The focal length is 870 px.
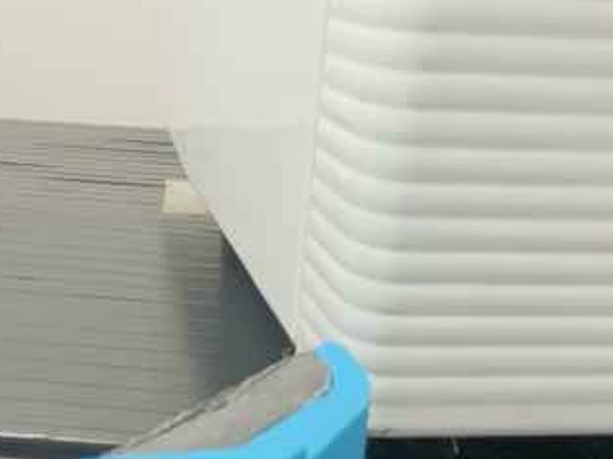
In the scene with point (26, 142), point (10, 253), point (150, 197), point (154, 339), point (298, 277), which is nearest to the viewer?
point (298, 277)

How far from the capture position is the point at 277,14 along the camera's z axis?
250mm

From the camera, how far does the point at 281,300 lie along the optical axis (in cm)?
24.9

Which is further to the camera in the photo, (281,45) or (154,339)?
(154,339)

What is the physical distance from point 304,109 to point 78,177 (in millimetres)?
440

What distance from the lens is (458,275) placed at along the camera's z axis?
19.1 cm

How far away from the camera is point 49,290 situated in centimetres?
39.2

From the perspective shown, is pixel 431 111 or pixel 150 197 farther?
pixel 150 197

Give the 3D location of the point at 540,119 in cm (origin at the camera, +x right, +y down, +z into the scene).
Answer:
(4.6, -2.2, 18.2)

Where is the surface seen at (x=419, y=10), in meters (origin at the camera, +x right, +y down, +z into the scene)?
(0.021, -0.042, 0.171)

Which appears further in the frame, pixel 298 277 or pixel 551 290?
pixel 298 277

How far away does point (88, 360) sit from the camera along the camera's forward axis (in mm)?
324

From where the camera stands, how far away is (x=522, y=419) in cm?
20.4

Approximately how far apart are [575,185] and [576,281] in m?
0.022

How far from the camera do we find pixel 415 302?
0.626 ft

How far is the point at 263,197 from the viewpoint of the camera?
0.273m

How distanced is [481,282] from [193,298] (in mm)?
225

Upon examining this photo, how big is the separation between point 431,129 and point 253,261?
0.411ft

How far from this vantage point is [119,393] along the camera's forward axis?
0.985ft

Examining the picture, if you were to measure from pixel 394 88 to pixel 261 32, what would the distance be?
10.5cm

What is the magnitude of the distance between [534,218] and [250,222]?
0.129 metres

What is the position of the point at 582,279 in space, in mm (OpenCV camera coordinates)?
(59, 11, 196)

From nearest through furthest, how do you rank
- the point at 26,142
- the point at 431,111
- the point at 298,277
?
the point at 431,111
the point at 298,277
the point at 26,142
